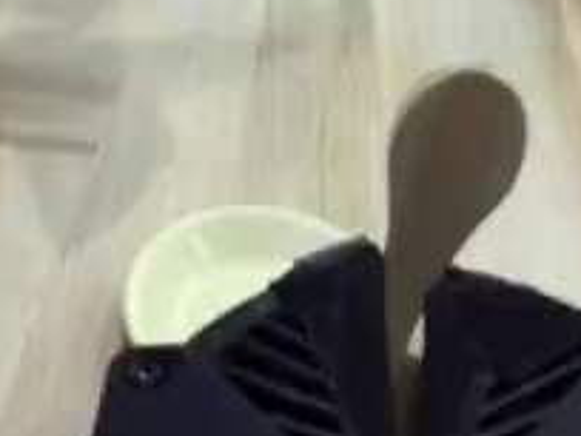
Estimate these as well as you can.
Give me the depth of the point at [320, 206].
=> roughly 13.7 inches
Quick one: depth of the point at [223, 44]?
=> roughly 16.1 inches
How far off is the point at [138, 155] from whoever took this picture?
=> roughly 13.8 inches
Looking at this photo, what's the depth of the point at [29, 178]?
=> roughly 13.2 inches
